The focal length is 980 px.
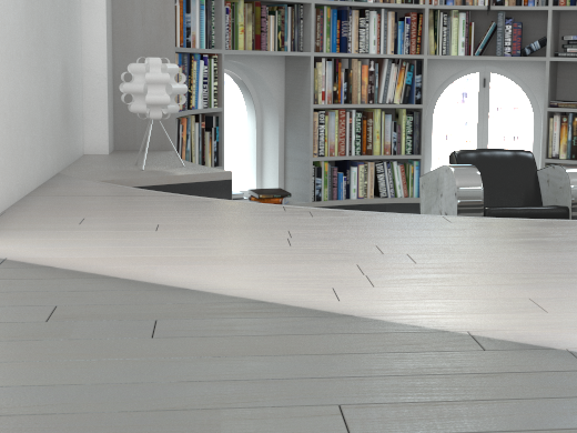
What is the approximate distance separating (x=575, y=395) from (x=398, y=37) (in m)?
6.21

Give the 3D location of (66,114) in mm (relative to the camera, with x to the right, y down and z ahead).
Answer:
(-1052, -483, 4763)

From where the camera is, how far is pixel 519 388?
157 cm

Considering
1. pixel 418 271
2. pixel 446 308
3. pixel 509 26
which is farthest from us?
pixel 509 26

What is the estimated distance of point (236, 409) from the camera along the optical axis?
58.4 inches

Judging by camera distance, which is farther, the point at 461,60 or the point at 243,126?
the point at 243,126

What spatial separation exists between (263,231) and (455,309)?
1.05m

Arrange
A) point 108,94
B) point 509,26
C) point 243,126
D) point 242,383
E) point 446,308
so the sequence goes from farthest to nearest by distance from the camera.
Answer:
point 243,126
point 509,26
point 108,94
point 446,308
point 242,383

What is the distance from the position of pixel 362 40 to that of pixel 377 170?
1.00 m

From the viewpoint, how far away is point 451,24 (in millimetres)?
7534

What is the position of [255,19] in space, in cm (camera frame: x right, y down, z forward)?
(-23, -138, 691)

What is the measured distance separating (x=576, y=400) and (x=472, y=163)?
14.3 ft

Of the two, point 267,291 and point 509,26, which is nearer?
point 267,291

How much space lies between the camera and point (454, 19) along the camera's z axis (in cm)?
749

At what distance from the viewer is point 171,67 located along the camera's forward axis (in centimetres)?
467

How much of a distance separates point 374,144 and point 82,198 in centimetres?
412

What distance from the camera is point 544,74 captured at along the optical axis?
302 inches

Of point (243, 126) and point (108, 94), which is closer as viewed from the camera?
point (108, 94)

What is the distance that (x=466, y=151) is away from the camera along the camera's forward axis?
583cm

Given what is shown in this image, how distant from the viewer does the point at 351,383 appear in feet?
5.24

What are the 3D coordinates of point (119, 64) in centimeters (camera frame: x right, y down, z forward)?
(-95, -85, 562)

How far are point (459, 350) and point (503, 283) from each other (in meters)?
0.59

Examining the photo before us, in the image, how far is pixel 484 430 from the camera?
1.39 meters
